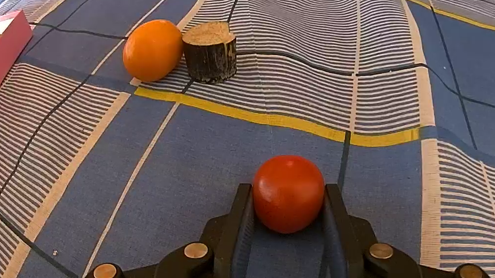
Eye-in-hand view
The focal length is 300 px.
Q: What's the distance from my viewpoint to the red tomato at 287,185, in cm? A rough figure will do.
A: 11 cm
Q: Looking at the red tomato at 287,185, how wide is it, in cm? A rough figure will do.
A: 3 cm
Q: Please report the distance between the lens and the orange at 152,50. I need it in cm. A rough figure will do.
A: 16 cm
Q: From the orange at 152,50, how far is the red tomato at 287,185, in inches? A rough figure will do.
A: 4 in
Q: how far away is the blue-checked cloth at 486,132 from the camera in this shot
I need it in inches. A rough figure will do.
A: 6 in
